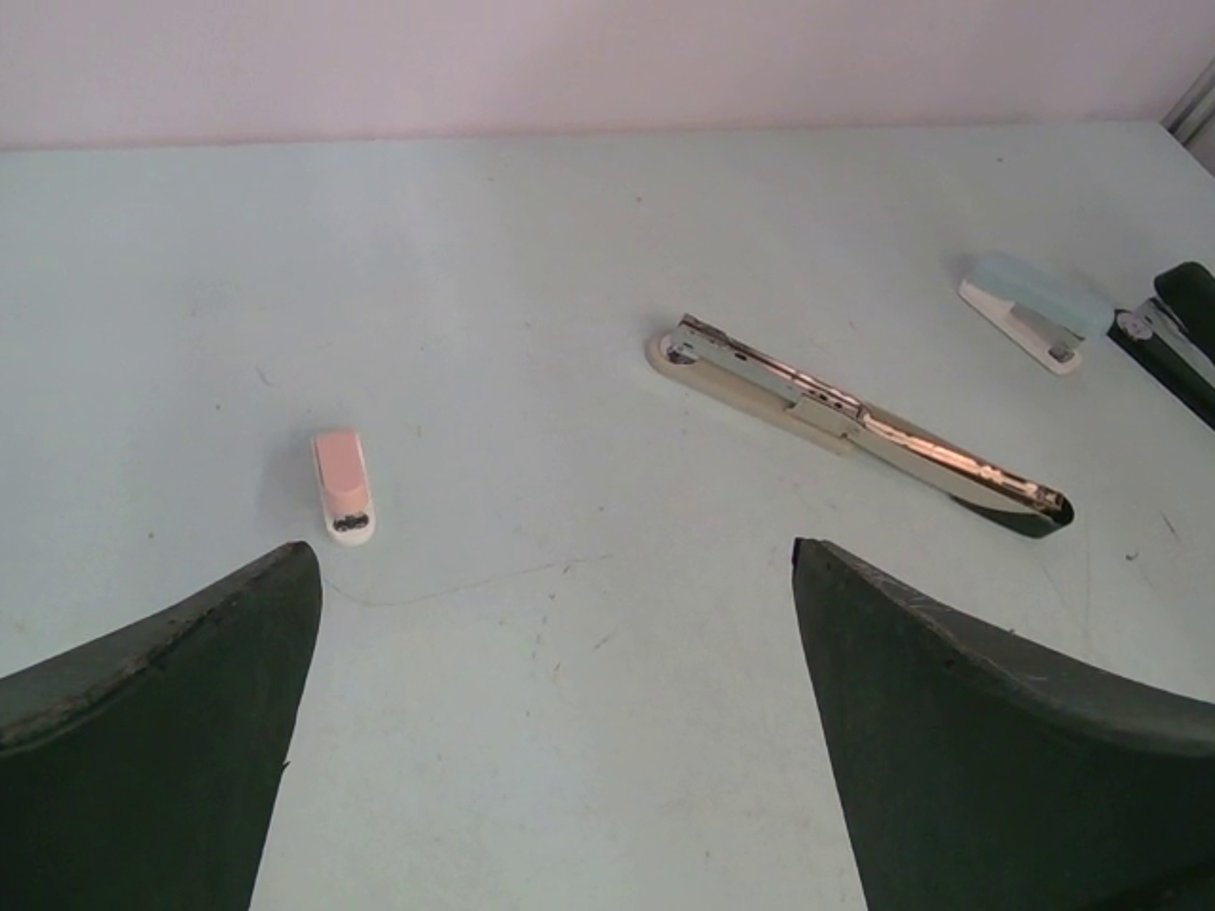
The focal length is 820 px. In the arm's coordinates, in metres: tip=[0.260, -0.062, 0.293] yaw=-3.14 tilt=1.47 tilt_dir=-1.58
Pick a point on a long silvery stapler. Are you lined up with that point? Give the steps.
Long silvery stapler: at (697, 355)
Where the gripper would land if lowered straight down: (487, 830)
Error right in the image ≈ 0.125 m
Error up in the image ≈ 0.292 m
Image right, in the arm's axes = (cos(yaw), sin(yaw)) = (cos(-3.14), sin(-3.14)) = (-1.000, -0.002)
Image up, in the arm's axes = (-sin(yaw), cos(yaw)) = (0.002, -1.000)
Move = error right × image right + error up × image up = 0.125 × (-1.000, -0.002) + 0.292 × (0.002, -1.000) = (-0.124, -0.292) m
New position = tip + move = (0.260, -0.062) + (-0.124, -0.292) = (0.136, -0.354) m
Length of the move = √((-0.124)² + (-0.292)²) = 0.317 m
Lined up (within 0.02 m)? 0.317 ≥ 0.02, so no
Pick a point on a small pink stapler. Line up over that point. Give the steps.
Small pink stapler: at (338, 456)
Where the gripper would land if lowered straight down: (487, 830)
Error right in the image ≈ -0.092 m
Error up in the image ≈ 0.183 m
Image right, in the arm's axes = (cos(yaw), sin(yaw)) = (cos(-3.14), sin(-3.14)) = (-1.000, -0.002)
Image up, in the arm's axes = (-sin(yaw), cos(yaw)) = (0.002, -1.000)
Move = error right × image right + error up × image up = -0.092 × (-1.000, -0.002) + 0.183 × (0.002, -1.000) = (0.092, -0.183) m
New position = tip + move = (0.260, -0.062) + (0.092, -0.183) = (0.352, -0.245) m
Length of the move = √(0.092² + (-0.183)²) = 0.205 m
Lined up to begin with (within 0.02 m)? 0.205 ≥ 0.02, so no
